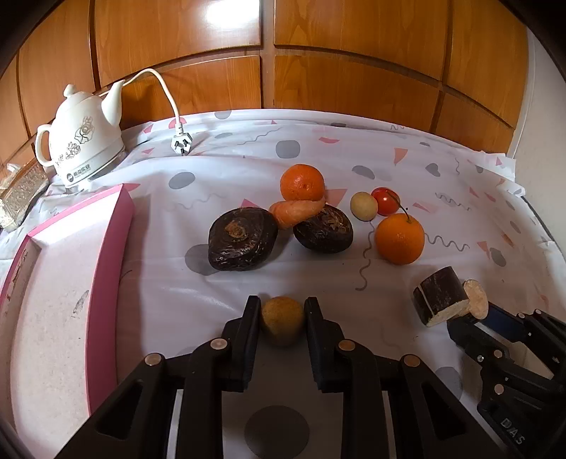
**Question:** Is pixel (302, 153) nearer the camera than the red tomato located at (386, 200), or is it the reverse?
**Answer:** the red tomato located at (386, 200)

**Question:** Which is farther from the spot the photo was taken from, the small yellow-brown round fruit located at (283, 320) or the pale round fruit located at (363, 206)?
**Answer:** the pale round fruit

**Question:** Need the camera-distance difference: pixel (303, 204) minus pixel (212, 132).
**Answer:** around -20.1 cm

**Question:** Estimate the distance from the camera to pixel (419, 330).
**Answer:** around 11.3 cm

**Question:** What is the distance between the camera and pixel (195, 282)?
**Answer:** around 13.1 cm

